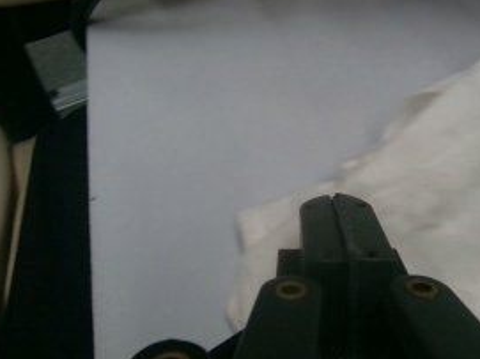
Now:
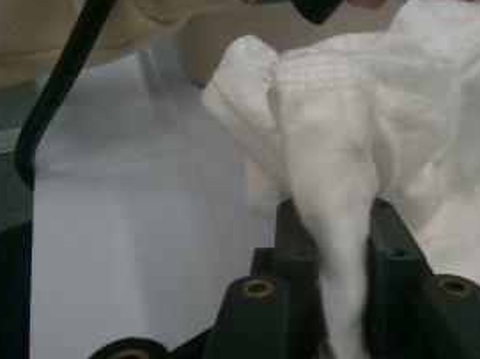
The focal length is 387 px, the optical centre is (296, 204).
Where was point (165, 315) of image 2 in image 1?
[221, 109]
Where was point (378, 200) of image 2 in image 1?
moved
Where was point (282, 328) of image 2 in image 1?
on the gripper
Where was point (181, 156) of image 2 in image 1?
out of view
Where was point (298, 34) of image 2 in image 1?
out of view
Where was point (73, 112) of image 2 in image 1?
out of view
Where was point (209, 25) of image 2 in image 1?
out of view
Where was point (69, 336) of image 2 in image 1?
[125, 137]
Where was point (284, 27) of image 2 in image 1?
out of view
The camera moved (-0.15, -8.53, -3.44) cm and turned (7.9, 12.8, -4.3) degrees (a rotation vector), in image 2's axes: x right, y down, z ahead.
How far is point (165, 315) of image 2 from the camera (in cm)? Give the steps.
Match in image 1: (221, 109)
Lens distortion: small
With the camera's turn undone = (221, 109) rotated by (-7.9, -12.8, 4.3) degrees = (135, 151)
Shift in y = 151 − 315 = -164 px
Pixels from centre = 151 − 204 = -53 px
Depth = (focal length × move down − pixels from centre × move ahead) ÷ shift = (387 × (-8.53) − (-53) × (-3.44)) ÷ (-164) = (-3301.11 − 182.32) ÷ (-164) = -3483.43 ÷ (-164) = 21.2 cm
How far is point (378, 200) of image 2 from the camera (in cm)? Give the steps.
Match in image 1: it moved, so can't triangulate
Depth ≈ 11.5 cm
